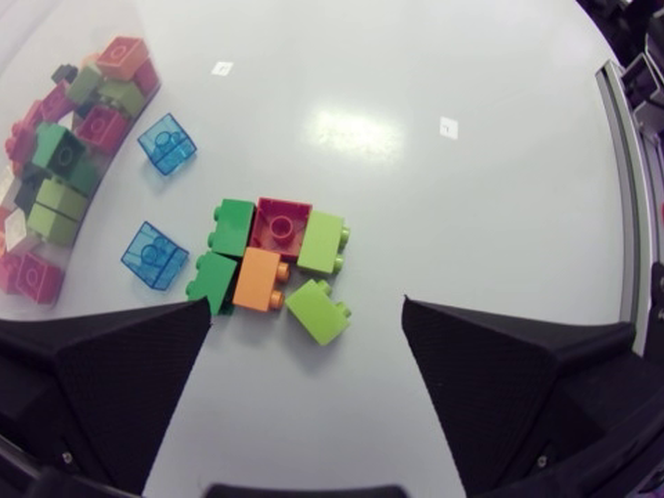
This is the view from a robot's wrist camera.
Between pixel x=461, y=414 and pixel x=220, y=317, the one closer to the camera is pixel x=461, y=414.
When pixel x=552, y=105 and pixel x=299, y=184 are compared by distance to the camera, the closer is pixel x=299, y=184.
In camera coordinates, pixel x=307, y=455 has a depth of 170 millimetres.
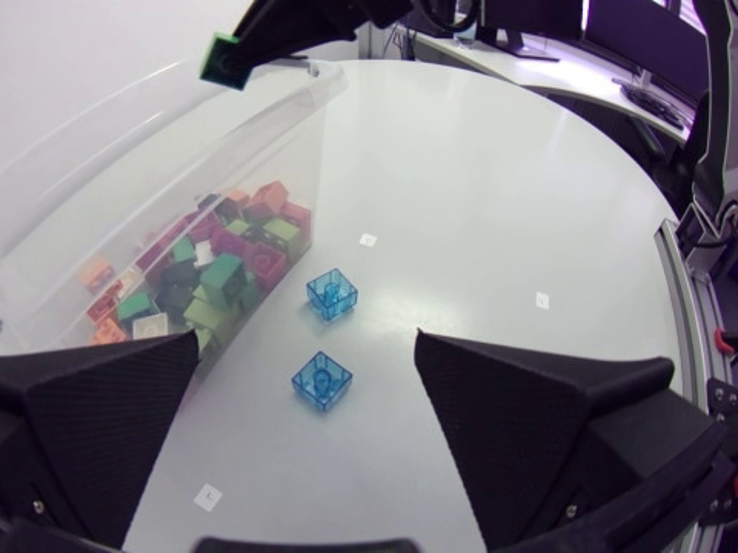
Between pixel x=425, y=56 and pixel x=288, y=238, the one closer to the camera is pixel x=288, y=238.
When pixel x=76, y=269 and pixel x=119, y=105 are compared by distance to the camera, the closer is pixel x=76, y=269.
In camera coordinates, pixel x=289, y=218 has a depth of 277 millimetres.
